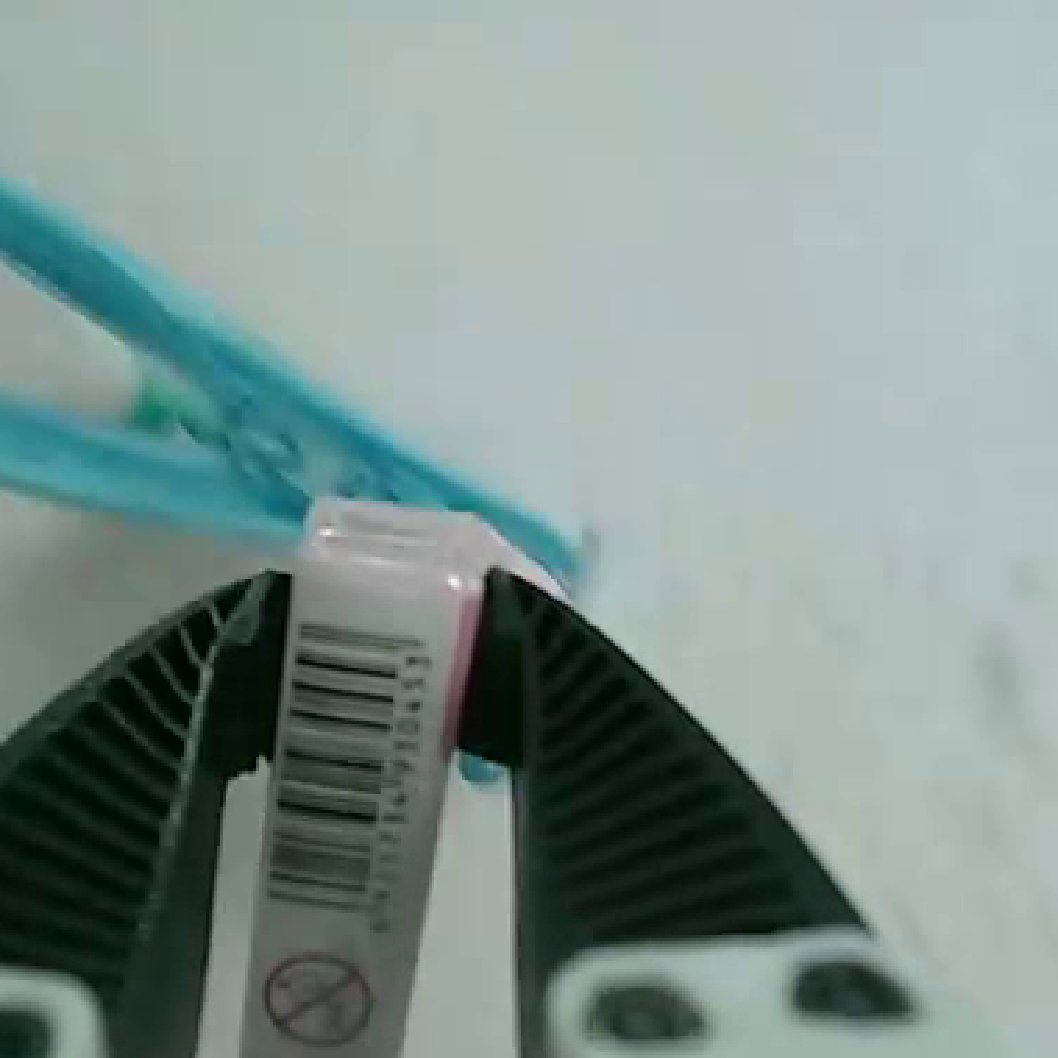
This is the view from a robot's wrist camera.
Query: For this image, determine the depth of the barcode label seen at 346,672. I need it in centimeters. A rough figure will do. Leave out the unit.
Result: 12
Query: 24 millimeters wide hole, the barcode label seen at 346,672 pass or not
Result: Yep
